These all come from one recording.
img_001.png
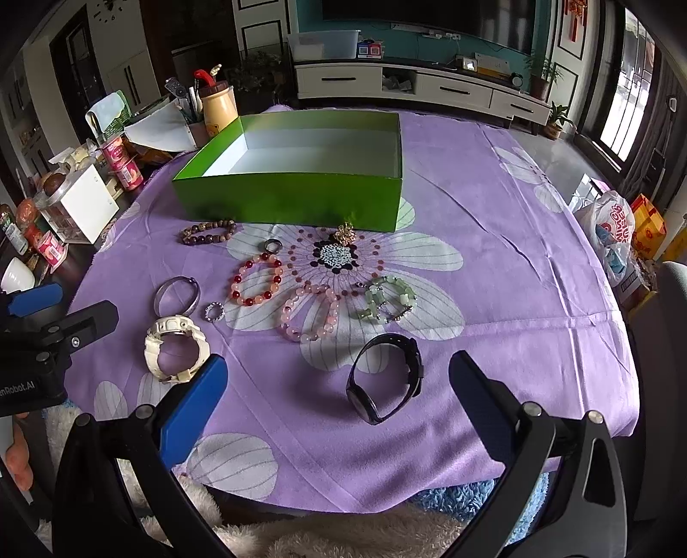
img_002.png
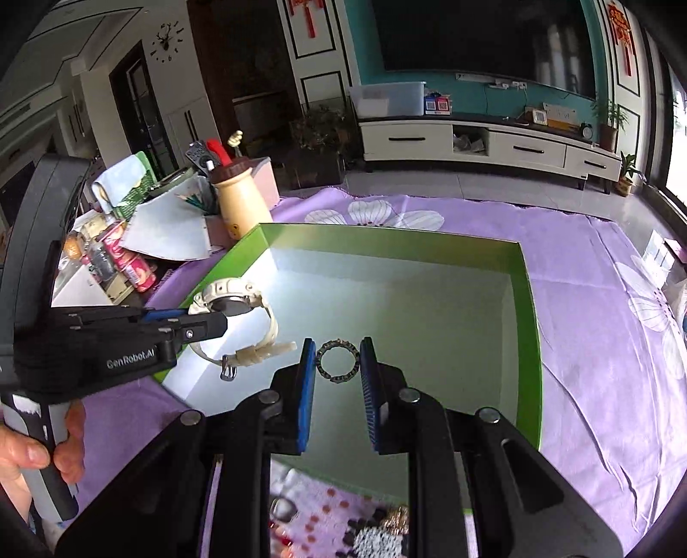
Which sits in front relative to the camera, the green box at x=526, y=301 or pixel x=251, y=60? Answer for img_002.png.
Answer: The green box at x=526, y=301.
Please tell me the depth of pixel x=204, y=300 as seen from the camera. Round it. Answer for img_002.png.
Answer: 16 cm.
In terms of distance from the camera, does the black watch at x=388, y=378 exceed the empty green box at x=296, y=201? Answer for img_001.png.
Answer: Nope.
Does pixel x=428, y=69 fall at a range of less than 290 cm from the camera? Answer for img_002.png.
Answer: Yep.
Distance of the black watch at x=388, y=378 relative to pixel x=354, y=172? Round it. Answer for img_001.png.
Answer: 28 cm.
